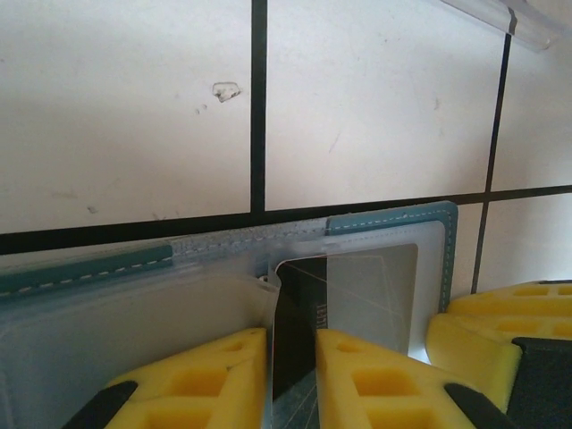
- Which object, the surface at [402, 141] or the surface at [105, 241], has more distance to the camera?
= surface at [402, 141]
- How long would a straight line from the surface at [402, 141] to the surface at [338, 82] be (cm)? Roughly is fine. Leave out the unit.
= 3
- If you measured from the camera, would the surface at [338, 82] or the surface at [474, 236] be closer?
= surface at [338, 82]
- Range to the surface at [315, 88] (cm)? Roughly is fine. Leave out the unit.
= 9
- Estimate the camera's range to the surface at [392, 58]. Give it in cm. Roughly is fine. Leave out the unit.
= 10
